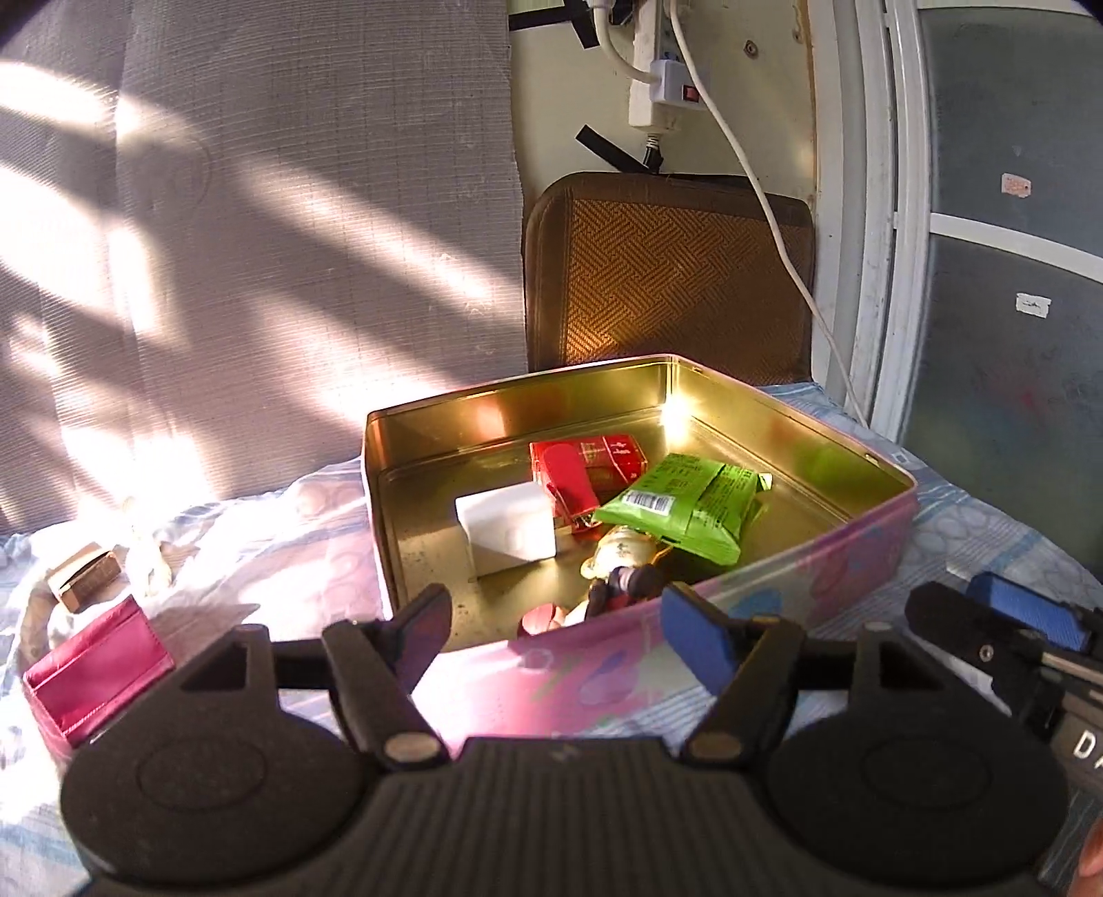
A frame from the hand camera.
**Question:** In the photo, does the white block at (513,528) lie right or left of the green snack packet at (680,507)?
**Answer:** left

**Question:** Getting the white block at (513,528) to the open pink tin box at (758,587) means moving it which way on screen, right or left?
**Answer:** right

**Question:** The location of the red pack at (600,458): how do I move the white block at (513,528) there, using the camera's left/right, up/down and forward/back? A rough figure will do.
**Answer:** right by 59 mm, up by 46 mm and forward by 100 mm

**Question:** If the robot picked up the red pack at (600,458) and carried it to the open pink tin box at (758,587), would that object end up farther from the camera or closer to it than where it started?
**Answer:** closer

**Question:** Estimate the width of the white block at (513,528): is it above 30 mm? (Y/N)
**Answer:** Y

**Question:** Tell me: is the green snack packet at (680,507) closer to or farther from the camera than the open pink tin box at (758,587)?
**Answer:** farther

